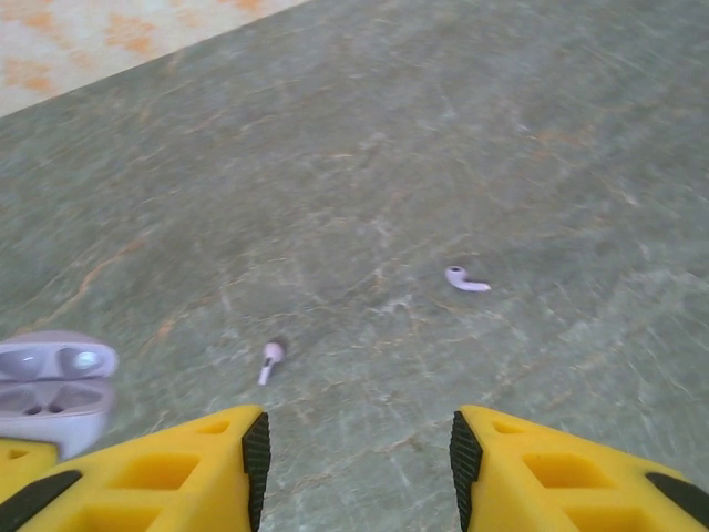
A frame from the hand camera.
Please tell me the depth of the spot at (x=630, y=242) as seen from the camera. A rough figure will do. 12 inches
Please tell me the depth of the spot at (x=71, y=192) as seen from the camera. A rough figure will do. 19 inches
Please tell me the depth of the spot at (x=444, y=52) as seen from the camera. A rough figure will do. 16 inches
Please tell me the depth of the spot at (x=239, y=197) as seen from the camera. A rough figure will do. 16 inches
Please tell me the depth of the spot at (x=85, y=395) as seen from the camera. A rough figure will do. 7 inches
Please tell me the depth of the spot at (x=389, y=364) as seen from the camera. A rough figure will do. 13 inches
